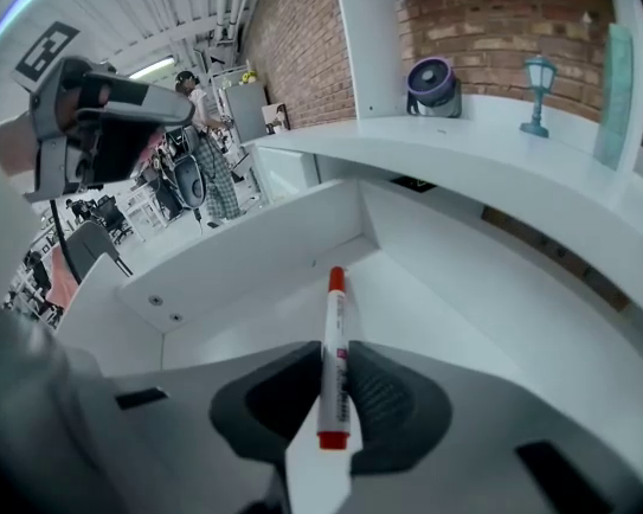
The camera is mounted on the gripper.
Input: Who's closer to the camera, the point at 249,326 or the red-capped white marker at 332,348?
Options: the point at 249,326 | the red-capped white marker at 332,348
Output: the red-capped white marker at 332,348
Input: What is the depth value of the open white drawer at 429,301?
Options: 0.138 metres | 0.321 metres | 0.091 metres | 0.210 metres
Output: 0.138 metres
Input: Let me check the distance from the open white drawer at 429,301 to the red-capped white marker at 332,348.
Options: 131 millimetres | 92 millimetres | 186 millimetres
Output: 92 millimetres
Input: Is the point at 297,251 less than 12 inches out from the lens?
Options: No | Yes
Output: Yes
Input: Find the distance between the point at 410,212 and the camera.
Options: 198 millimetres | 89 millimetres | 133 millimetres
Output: 133 millimetres
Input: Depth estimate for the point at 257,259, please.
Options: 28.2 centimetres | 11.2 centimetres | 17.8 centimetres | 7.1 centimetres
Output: 17.8 centimetres
